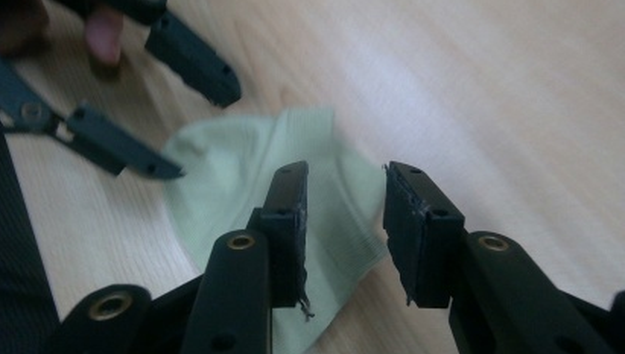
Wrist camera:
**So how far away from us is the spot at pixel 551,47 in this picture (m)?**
The depth of the spot at pixel 551,47 is 0.156 meters.

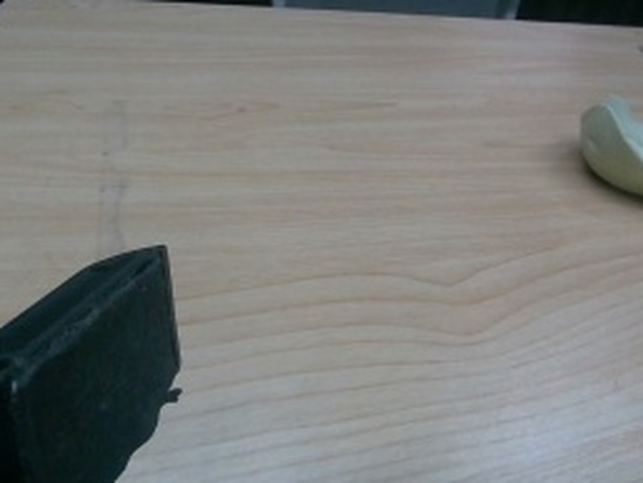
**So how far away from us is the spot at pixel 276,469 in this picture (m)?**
The depth of the spot at pixel 276,469 is 0.141 meters.

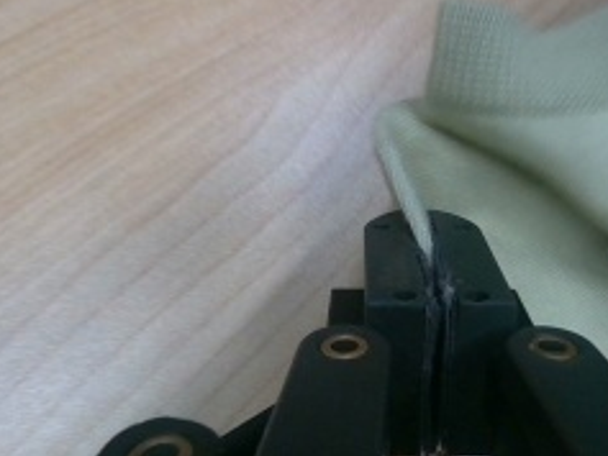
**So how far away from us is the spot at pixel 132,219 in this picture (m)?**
The depth of the spot at pixel 132,219 is 0.127 meters.

